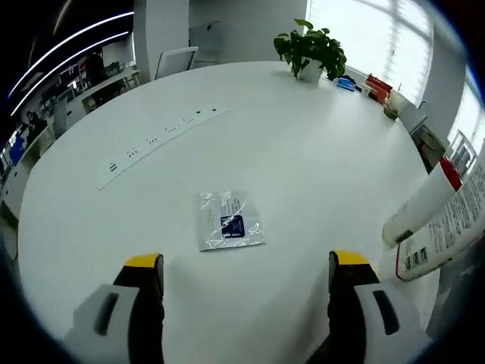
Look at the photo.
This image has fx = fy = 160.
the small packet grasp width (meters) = 0.064
